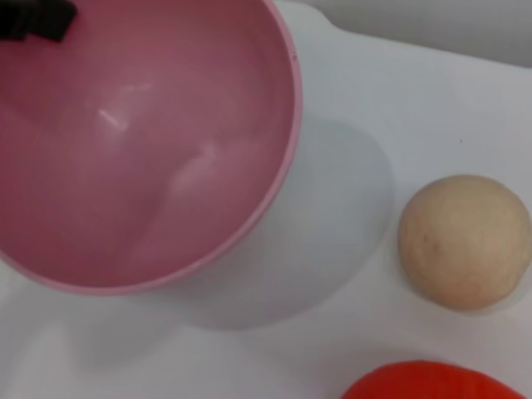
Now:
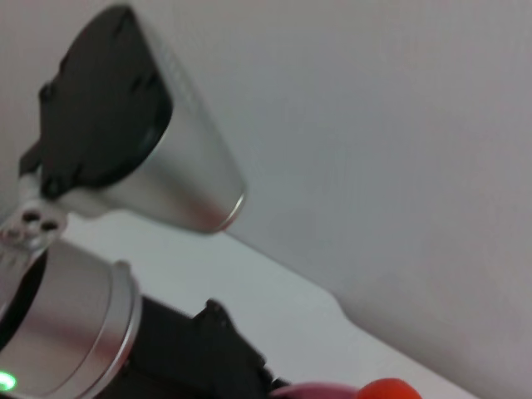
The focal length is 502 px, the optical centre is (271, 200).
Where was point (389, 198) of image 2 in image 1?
out of view
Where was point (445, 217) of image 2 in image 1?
out of view
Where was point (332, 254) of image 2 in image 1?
out of view
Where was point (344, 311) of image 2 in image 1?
[333, 24]
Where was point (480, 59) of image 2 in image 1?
out of view
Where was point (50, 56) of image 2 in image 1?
out of view
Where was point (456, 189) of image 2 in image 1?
out of view
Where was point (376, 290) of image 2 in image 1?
out of view
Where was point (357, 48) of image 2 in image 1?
out of view
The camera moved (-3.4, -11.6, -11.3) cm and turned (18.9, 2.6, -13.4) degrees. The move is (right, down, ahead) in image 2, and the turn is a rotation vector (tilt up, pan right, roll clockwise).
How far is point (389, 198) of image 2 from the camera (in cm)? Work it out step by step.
In image 1: out of view, so can't triangulate
Estimated depth ~ 47.1 cm
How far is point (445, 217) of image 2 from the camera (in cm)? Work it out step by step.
In image 1: out of view, so can't triangulate
Estimated depth ~ 43.9 cm
